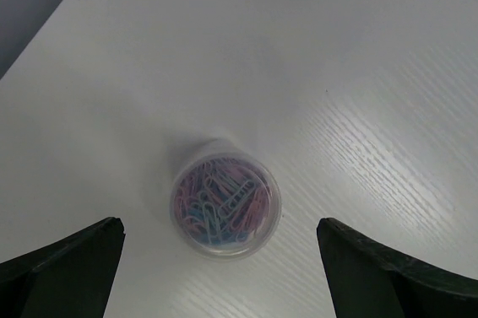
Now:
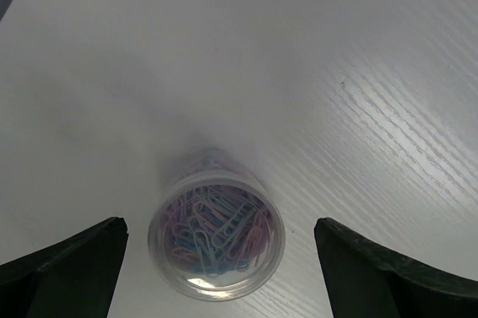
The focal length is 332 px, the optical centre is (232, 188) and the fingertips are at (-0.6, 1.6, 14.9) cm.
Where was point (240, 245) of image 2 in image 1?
[241, 219]
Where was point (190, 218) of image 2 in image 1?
[200, 193]
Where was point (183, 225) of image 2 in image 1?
[194, 198]
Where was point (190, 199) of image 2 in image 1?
[201, 175]
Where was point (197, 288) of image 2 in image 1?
[205, 249]
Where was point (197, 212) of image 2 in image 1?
[206, 187]
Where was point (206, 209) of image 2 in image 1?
[214, 185]
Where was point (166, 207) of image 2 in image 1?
[180, 182]
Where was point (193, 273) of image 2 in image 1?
[200, 242]
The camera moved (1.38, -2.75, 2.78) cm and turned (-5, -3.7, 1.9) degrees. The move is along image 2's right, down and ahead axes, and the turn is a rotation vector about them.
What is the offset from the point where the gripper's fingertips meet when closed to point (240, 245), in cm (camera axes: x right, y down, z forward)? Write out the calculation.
Match in image 1: (241, 219)
Lens distortion: small
With the camera's turn undone = (241, 219) rotated by (5, 3.7, -1.9) degrees = (263, 189)
Parallax in y = 189 - 245 = -56 px
Pixels from centre = 189 - 188 = 1 px
Depth = (focal length * move down - pixels from centre * move ahead) / parallax = (332 * (-2.75) - 1 * 2.78) / (-56) = (-913 - 2.78) / (-56) = -915.78 / (-56) = 16.4 cm
Right of the camera = (x - centre x) * depth / focal length = (240 - 232) * 16.4 / 332 = 0.4 cm
Down from the camera = (y - centre y) * depth / focal length = (245 - 188) * 16.4 / 332 = 2.8 cm
From the fingertips = (right, down, depth) - fingertips = (0.4, 2.8, 16.4) - (-0.6, 1.6, 14.9) = (1.0, 1.2, 1.5) cm
Between the fingers? no
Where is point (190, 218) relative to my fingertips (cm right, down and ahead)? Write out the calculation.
Match in image 1: (200, 193)
Lens distortion: small
With the camera's turn undone = (200, 193) rotated by (5, 3.7, -1.9) degrees = (221, 165)
Parallax in y = 165 - 218 = -53 px
Pixels from centre = 165 - 188 = -23 px
Depth = (focal length * move down - pixels from centre * move ahead) / parallax = (332 * (-2.75) - (-23) * 2.78) / (-53) = (-913 - (-63.94)) / (-53) = -849.06 / (-53) = 16.0 cm
Right of the camera = (x - centre x) * depth / focal length = (190 - 232) * 16.0 / 332 = -2.0 cm
Down from the camera = (y - centre y) * depth / focal length = (218 - 188) * 16.0 / 332 = 1.4 cm
From the fingertips = (right, down, depth) - fingertips = (-2.0, 1.4, 16.0) - (-0.6, 1.6, 14.9) = (-1.4, -0.2, 1.1) cm
Between the fingers? maybe
